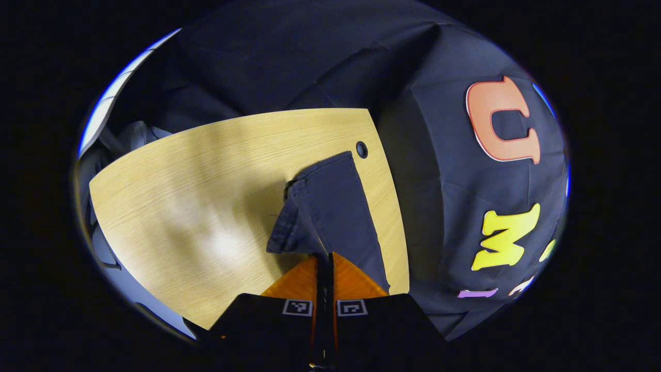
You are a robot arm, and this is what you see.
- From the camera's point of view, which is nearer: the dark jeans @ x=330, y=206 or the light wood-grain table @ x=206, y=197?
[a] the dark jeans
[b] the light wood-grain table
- b
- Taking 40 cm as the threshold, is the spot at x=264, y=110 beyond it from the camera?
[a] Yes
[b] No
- a
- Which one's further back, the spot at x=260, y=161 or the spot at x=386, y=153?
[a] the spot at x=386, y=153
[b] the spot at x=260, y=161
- a
